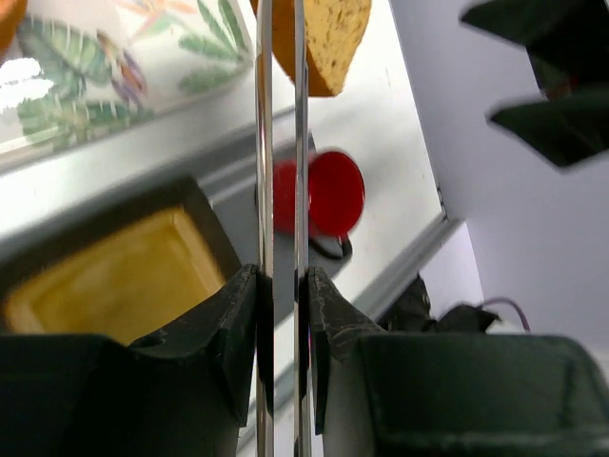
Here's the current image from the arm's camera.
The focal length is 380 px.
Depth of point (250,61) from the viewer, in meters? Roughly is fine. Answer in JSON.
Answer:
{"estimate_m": 0.40}
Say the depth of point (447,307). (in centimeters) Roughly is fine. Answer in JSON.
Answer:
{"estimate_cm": 70}
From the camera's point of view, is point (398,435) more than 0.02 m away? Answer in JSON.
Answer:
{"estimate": true}
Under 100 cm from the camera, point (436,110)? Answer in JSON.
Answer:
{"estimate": true}
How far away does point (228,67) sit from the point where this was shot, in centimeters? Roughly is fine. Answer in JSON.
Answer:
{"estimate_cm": 38}
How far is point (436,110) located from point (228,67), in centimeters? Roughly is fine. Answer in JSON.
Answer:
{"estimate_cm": 42}
